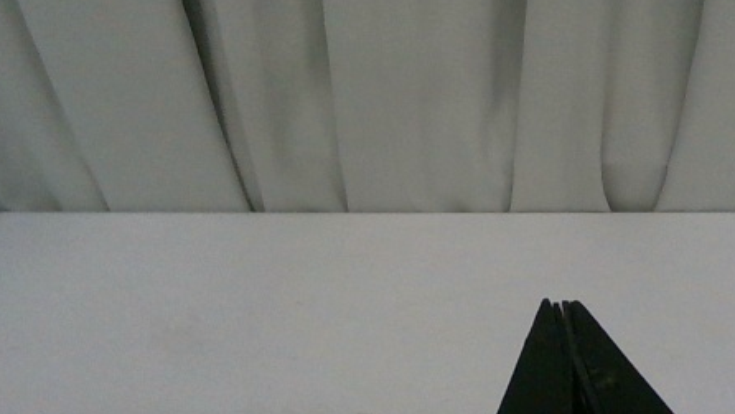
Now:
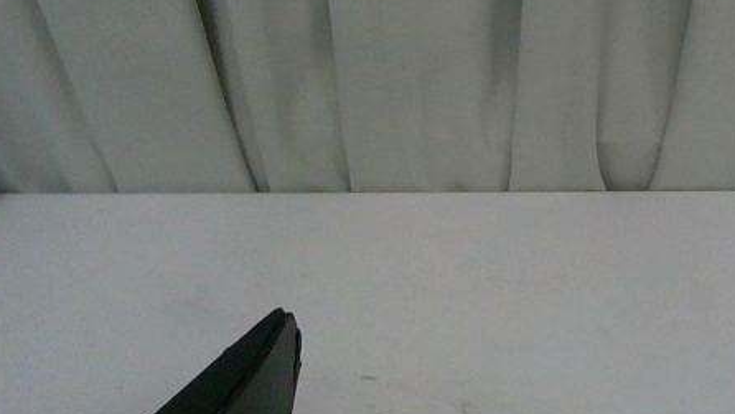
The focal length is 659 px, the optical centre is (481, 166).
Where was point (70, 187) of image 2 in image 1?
[59, 205]
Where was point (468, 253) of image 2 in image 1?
[468, 278]
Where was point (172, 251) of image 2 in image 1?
[163, 275]
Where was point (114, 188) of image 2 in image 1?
[105, 207]
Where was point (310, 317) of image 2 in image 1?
[304, 349]
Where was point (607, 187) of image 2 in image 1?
[611, 208]
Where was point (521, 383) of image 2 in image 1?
out of view
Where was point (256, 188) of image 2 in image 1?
[250, 208]
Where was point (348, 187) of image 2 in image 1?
[345, 207]
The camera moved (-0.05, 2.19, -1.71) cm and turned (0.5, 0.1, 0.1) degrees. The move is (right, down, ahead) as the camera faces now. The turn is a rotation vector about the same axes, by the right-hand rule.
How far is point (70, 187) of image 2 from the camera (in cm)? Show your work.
Same point in image 1: (59, 205)
Lens distortion: small
Without the rotation = (59, 205) rotated by (-0.5, -0.1, -0.1) degrees = (57, 212)
Parallax in y = 212 - 187 = 25 px
Pixels from centre = 212 - 166 = 46 px
Depth = (focal length * move down - pixels from centre * move ahead) / parallax = (659 * 2.19 - 46 * (-1.71)) / 25 = (1443.21 - (-78.66)) / 25 = 1521.87 / 25 = 60.9 cm
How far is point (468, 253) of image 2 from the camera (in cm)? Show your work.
Same point in image 1: (468, 278)
Lens distortion: small
Without the rotation = (468, 278) rotated by (-0.5, -0.1, -0.1) degrees = (467, 284)
Parallax in y = 284 - 253 = 31 px
Pixels from centre = 284 - 166 = 118 px
Depth = (focal length * move down - pixels from centre * move ahead) / parallax = (659 * 2.19 - 118 * (-1.71)) / 31 = (1443.21 - (-201.78)) / 31 = 1644.99 / 31 = 53.1 cm
